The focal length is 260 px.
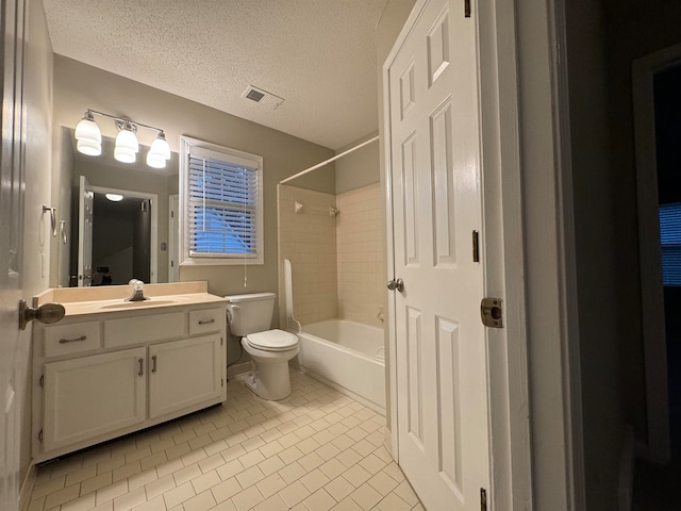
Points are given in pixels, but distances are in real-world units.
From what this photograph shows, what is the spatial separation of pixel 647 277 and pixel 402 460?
156 cm

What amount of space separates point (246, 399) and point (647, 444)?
237 cm

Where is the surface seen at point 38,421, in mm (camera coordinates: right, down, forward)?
(-1448, 794, 1271)

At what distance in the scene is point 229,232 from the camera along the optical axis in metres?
2.45

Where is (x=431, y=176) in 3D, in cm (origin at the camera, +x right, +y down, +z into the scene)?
(34, -30, 99)

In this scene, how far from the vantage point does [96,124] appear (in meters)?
1.84

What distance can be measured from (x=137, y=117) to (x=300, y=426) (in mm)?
2531

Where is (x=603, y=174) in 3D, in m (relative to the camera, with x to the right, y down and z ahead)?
(0.93, -0.29, 0.94)

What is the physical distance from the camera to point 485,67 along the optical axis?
60cm

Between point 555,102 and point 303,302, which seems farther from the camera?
point 303,302

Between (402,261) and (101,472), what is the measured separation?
5.92ft

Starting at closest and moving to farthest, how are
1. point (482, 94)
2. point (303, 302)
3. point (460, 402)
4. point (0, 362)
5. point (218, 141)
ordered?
point (0, 362) < point (482, 94) < point (460, 402) < point (218, 141) < point (303, 302)

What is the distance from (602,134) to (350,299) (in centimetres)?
243

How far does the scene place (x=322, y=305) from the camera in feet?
9.95

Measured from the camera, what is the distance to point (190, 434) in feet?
5.24

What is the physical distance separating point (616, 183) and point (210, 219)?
8.75 feet

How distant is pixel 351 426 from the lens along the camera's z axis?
5.44ft

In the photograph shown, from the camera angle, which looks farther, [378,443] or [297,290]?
[297,290]

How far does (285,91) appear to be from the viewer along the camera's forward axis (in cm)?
215

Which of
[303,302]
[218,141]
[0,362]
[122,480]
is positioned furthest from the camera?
[303,302]

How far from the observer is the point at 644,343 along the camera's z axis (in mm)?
1385

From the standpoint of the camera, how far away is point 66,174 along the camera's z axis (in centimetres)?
175

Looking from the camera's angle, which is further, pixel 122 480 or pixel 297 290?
pixel 297 290
